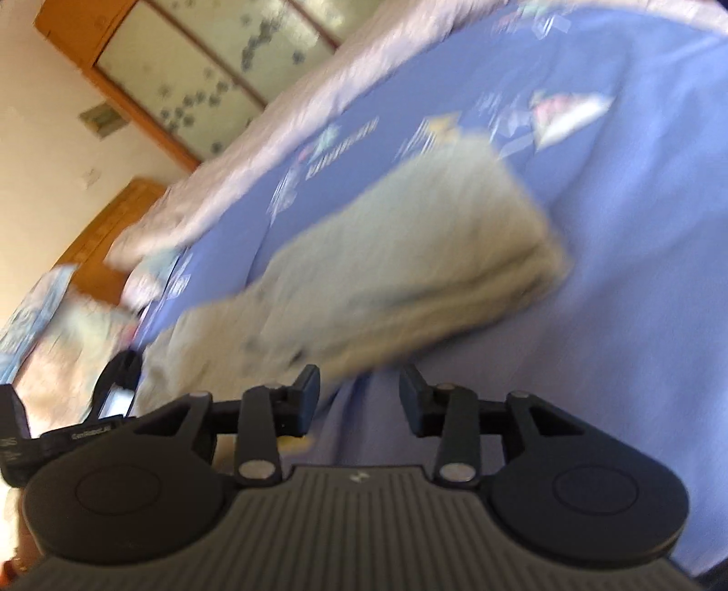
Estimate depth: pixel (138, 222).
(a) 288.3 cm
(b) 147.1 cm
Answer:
b
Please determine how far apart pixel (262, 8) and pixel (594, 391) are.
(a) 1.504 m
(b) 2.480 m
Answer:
b
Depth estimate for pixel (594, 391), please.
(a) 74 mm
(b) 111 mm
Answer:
b
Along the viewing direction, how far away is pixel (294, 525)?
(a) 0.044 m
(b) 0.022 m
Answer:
a
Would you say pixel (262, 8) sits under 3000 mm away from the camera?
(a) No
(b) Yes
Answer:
b
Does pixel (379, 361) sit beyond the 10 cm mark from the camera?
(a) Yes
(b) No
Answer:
a
